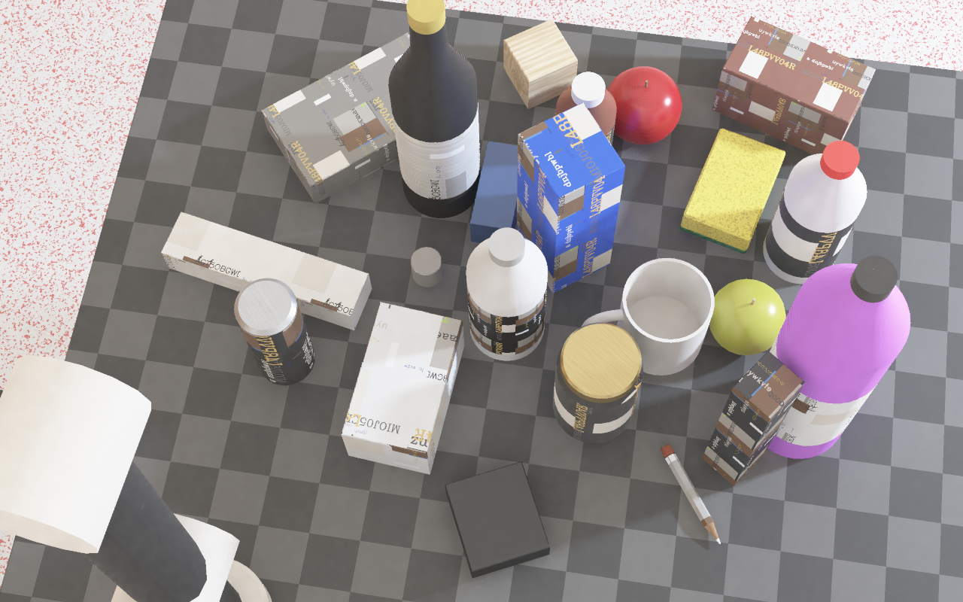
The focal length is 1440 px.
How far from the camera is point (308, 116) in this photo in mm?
1394

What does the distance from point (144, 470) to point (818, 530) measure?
603 millimetres

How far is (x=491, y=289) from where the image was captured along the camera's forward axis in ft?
3.972

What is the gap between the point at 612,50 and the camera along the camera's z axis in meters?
1.462

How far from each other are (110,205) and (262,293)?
27.0 centimetres

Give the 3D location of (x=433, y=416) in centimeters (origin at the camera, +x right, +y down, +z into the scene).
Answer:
(-4.1, 10.0, 124.7)

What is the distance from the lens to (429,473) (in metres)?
1.292

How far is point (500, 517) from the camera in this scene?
1.250 m

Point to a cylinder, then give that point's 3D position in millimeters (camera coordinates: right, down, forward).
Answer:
[426,266], at (-51, -32, 1341)

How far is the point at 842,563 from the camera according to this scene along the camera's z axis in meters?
1.258

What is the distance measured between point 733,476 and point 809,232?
224mm

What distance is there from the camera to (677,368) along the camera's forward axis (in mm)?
1317

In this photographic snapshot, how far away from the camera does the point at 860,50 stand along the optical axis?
7.639 feet

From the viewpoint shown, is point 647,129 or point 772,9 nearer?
point 647,129

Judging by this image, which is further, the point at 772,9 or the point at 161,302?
the point at 772,9

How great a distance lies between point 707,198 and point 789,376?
28.9 cm

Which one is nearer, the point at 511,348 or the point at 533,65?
the point at 511,348

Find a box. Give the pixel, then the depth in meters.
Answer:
(497,519), 1.249 meters

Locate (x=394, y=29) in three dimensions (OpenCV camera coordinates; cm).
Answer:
(-8.9, -27.7, 147.6)
